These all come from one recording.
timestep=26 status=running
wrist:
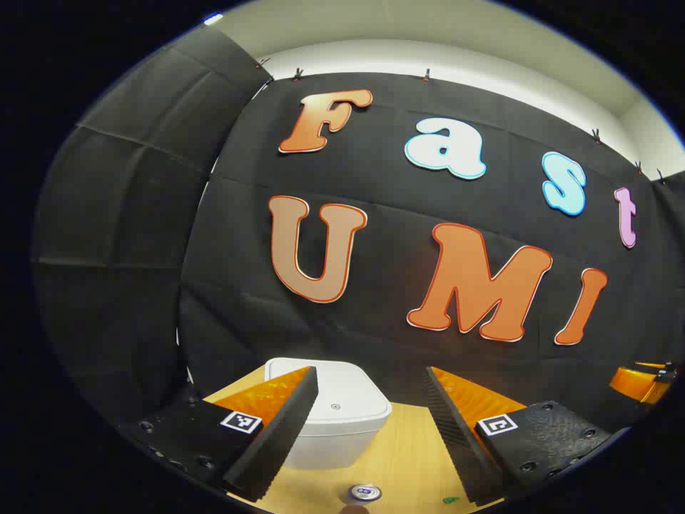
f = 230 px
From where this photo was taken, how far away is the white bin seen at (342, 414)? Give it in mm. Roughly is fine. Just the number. 311
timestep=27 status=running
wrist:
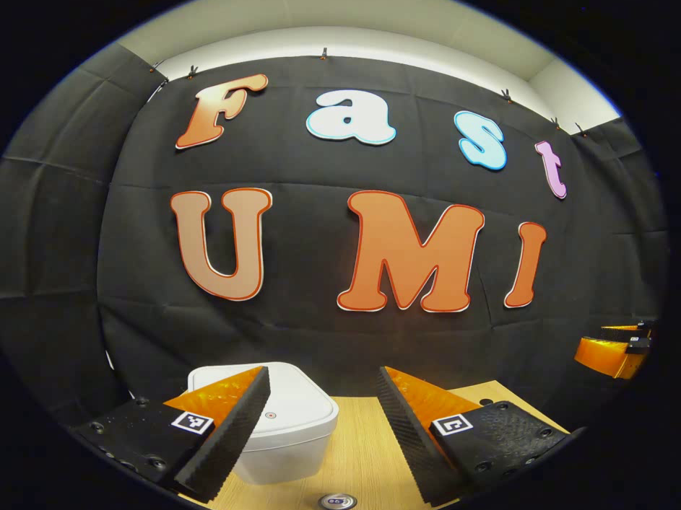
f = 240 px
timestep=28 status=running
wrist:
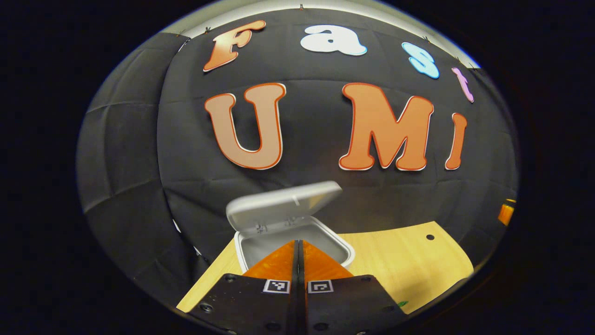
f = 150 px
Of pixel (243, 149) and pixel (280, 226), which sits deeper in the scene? pixel (243, 149)
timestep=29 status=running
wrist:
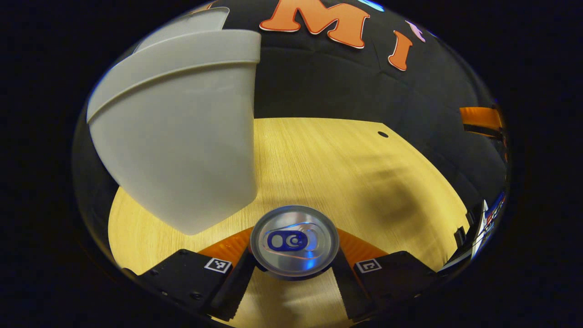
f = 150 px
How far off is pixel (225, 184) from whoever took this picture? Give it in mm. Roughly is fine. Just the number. 203
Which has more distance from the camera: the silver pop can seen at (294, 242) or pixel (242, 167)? pixel (242, 167)
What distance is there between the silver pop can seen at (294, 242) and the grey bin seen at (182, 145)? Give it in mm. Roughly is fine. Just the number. 153
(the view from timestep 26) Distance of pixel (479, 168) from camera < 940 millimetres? yes
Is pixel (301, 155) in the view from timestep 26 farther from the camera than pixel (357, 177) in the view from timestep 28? yes
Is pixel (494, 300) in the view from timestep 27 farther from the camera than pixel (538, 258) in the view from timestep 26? yes
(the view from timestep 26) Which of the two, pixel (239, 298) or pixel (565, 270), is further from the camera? pixel (239, 298)
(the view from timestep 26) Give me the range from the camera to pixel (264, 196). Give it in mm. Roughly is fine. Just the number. 742
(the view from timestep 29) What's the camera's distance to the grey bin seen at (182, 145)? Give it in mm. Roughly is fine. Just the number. 123
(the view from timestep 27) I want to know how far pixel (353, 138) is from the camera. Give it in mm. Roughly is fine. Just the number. 563
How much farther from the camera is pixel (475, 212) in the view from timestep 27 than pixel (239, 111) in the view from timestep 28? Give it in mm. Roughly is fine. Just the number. 102
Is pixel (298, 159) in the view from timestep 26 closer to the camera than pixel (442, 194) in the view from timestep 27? no
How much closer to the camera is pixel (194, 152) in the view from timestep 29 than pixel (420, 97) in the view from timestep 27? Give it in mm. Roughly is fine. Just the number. 402
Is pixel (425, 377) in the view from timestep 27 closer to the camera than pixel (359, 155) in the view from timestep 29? no
